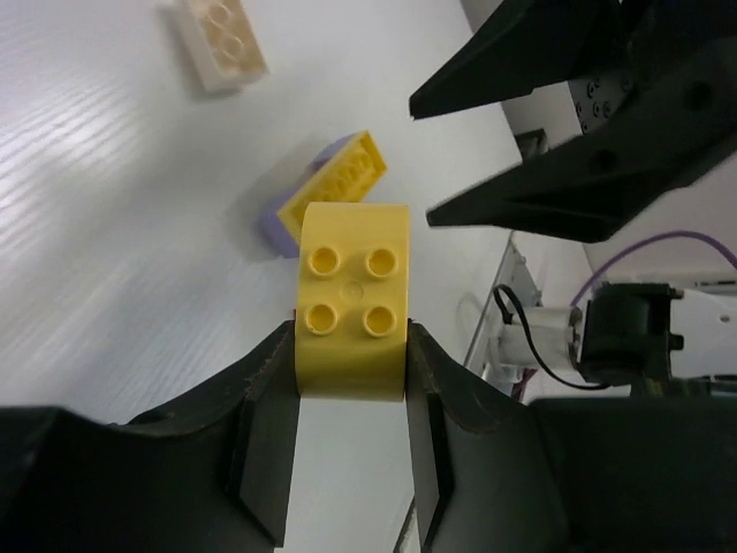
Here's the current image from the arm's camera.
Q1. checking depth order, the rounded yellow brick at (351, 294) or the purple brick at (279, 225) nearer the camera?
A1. the rounded yellow brick

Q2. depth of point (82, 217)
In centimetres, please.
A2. about 19.7 cm

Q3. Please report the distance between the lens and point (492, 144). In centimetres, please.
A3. about 52.5 cm

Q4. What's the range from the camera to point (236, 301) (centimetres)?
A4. about 25.4 cm

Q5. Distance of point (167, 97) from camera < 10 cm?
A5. nope

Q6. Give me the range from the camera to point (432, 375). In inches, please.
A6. about 3.8 in

